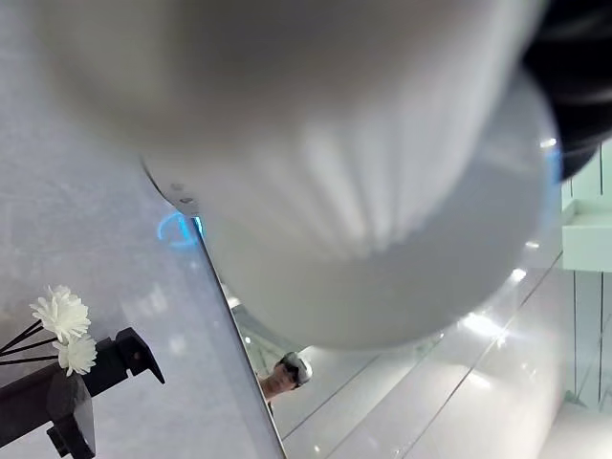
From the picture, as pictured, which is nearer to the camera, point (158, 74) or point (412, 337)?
point (158, 74)

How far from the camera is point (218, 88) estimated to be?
68mm

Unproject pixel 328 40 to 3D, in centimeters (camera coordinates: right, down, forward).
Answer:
(0.3, -4.3, 6.4)

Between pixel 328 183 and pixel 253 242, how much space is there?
3.2cm

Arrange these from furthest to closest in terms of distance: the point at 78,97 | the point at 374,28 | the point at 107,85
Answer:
the point at 78,97, the point at 107,85, the point at 374,28

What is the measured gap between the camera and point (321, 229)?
3.52 inches

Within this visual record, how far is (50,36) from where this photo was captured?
0.270 m

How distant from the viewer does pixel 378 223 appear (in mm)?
92

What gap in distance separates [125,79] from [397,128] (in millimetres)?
74

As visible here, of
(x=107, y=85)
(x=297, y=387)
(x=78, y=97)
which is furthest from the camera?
(x=297, y=387)

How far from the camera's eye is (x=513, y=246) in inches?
3.77

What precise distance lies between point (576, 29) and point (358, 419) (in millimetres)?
622

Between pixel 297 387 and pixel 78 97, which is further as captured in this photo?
pixel 297 387

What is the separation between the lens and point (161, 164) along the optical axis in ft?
0.279

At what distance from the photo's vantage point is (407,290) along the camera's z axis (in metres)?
0.099

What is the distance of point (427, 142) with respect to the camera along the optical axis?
8.4 centimetres

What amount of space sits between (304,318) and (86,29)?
0.184 meters

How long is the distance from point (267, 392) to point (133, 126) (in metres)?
0.435

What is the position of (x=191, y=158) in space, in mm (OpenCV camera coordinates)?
(-33, -21, 78)

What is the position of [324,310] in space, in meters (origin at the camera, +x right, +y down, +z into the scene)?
(0.003, 0.025, 0.099)

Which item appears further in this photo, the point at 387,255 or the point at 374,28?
the point at 387,255

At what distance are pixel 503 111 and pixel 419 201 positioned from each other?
42 mm

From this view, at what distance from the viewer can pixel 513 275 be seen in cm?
9.7
